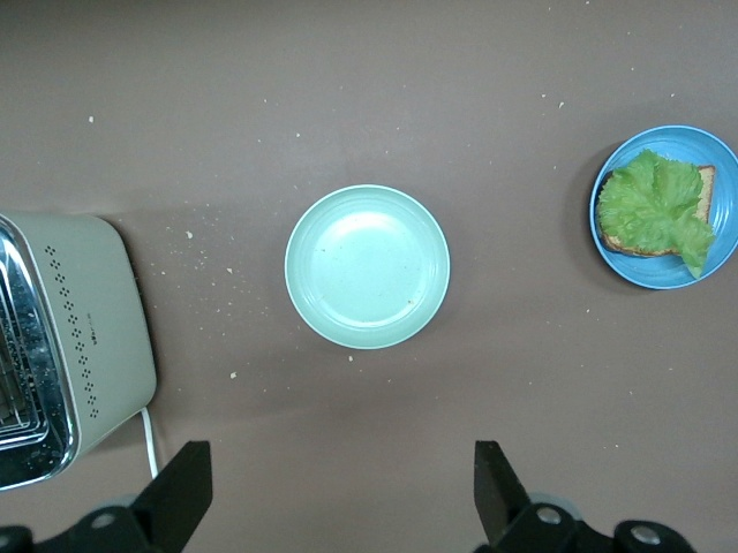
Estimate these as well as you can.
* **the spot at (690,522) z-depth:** 61 cm.
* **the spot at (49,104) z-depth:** 53 cm.
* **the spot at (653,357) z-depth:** 59 cm.
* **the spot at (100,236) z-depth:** 50 cm.
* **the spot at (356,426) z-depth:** 58 cm.
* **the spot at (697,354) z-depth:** 59 cm.
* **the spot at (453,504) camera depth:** 60 cm.
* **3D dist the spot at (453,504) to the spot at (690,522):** 33 cm.
